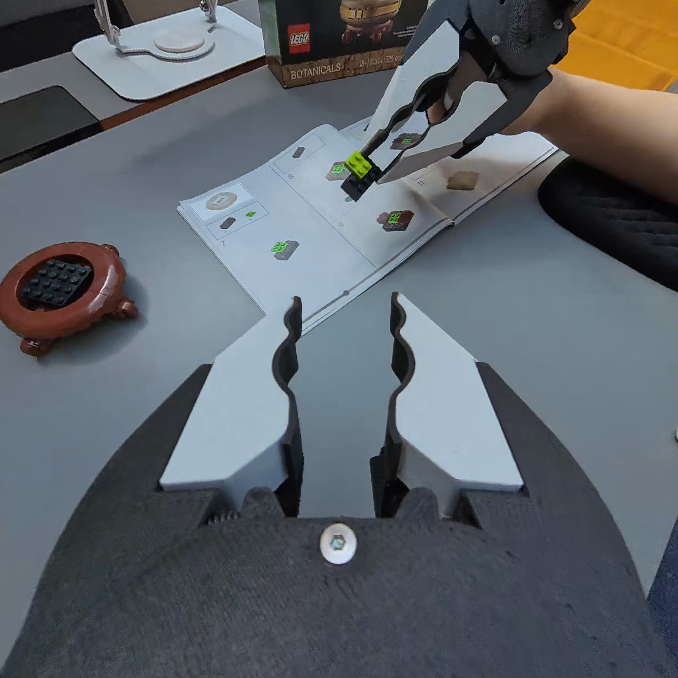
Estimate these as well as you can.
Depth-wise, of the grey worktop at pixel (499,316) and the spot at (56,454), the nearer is the spot at (56,454).
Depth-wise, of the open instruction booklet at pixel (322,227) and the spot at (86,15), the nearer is the open instruction booklet at pixel (322,227).
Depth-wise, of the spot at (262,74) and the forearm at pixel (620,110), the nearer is the forearm at pixel (620,110).
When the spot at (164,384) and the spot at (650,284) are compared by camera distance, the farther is the spot at (650,284).
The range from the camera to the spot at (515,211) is 301 mm.
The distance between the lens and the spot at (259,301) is 249 mm.
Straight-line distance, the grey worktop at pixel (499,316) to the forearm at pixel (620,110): 204 mm.
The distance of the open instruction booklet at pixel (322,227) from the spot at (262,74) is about 270 mm.
